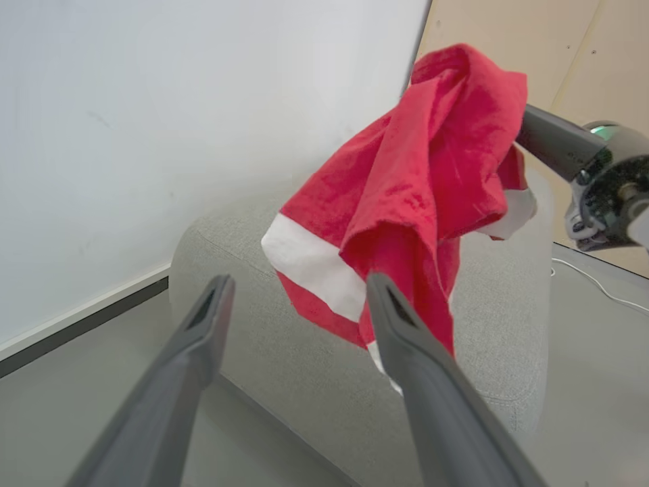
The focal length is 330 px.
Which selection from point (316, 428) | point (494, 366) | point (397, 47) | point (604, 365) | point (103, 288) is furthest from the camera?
point (397, 47)

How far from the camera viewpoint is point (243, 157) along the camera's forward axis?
88.9 centimetres

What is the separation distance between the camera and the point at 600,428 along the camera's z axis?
0.756 meters

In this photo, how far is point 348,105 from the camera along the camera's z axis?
1266mm

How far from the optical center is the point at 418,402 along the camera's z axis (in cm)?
7.1

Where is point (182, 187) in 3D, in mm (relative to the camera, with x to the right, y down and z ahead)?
(-333, -134, 753)

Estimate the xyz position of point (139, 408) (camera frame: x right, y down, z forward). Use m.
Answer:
(-0.036, 0.032, 0.059)

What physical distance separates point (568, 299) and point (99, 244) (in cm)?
143.0

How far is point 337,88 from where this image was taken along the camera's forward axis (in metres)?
1.146

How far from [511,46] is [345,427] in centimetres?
159.1

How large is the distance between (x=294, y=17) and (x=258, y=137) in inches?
12.05

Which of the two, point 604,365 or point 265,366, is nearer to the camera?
point 265,366

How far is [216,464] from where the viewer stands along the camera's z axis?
516 mm

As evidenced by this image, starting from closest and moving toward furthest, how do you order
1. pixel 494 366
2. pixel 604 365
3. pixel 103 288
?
pixel 494 366 < pixel 103 288 < pixel 604 365

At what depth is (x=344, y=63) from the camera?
112.4cm

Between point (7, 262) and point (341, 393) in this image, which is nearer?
point (341, 393)

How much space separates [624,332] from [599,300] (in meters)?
0.160

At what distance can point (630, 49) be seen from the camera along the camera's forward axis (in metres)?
1.239

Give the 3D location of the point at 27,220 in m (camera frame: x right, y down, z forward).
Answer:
(-0.496, -0.039, 0.497)

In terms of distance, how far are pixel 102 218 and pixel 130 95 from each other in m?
0.239

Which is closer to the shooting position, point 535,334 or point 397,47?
point 535,334

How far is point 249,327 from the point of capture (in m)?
0.458

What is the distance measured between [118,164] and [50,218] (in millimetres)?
154
